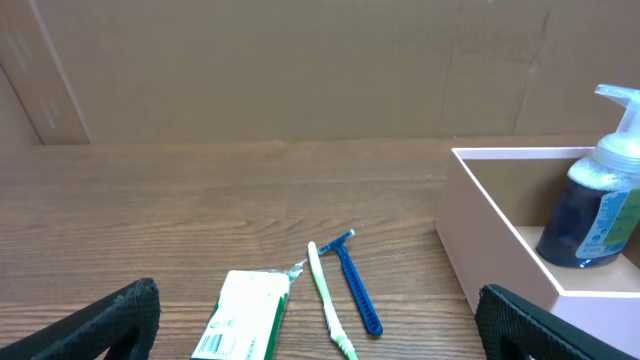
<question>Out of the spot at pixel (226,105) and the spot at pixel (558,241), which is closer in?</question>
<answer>The spot at pixel (558,241).</answer>
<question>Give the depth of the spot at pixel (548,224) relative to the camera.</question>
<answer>33.5cm.</answer>
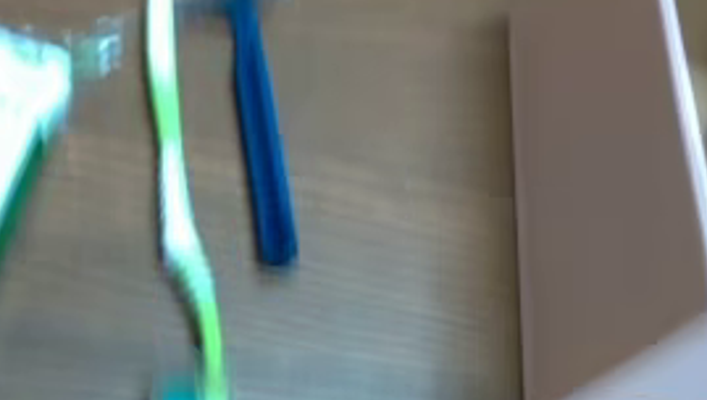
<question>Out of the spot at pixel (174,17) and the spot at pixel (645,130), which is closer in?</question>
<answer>The spot at pixel (645,130).</answer>
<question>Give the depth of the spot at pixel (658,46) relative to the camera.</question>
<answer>24.2cm.</answer>
